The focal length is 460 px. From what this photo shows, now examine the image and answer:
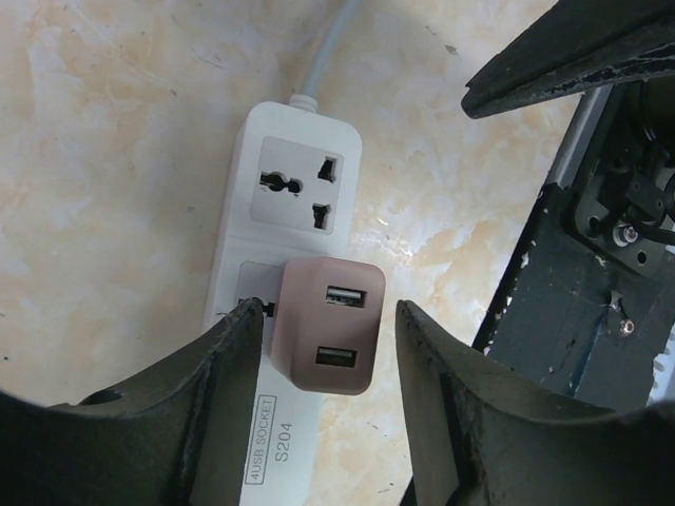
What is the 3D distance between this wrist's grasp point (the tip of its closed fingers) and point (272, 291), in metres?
0.03

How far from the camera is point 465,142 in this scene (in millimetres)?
243

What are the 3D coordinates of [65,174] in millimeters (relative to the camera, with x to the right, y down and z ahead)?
(-109, -32, 179)

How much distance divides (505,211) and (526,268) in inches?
1.31

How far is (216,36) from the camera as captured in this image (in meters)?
0.20

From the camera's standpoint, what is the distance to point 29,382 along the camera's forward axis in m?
0.17

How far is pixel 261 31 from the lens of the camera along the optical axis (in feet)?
0.68

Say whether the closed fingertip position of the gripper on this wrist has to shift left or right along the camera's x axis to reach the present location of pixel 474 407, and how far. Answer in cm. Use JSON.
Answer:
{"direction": "right", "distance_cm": 2.4}

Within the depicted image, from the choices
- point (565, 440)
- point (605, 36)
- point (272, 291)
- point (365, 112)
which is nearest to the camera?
point (565, 440)

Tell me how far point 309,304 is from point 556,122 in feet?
0.69

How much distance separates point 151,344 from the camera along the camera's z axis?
188 millimetres

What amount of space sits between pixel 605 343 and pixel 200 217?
232 mm

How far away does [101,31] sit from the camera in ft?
0.61

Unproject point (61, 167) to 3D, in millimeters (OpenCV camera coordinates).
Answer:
(-111, -34, 179)

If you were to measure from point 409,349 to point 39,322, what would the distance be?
0.15 metres

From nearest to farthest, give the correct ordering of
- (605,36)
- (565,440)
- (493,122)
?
1. (565,440)
2. (605,36)
3. (493,122)

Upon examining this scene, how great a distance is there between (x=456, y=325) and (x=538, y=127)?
123 millimetres

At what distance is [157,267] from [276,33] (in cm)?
12.0

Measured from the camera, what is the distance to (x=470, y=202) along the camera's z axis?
242 mm

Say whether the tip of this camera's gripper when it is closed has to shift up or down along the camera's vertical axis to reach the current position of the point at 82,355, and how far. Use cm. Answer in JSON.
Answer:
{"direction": "down", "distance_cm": 2.2}

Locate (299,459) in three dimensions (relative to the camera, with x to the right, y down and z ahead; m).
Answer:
(-0.015, 0.080, 0.176)

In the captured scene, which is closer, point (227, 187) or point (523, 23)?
point (227, 187)

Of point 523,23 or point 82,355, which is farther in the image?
point 523,23

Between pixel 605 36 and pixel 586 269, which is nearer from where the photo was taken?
pixel 605 36

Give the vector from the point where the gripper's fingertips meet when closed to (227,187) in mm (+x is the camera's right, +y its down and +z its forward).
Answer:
(-44, -47, 44)

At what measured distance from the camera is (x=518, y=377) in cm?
8.8

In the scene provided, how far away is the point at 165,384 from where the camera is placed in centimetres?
8.0
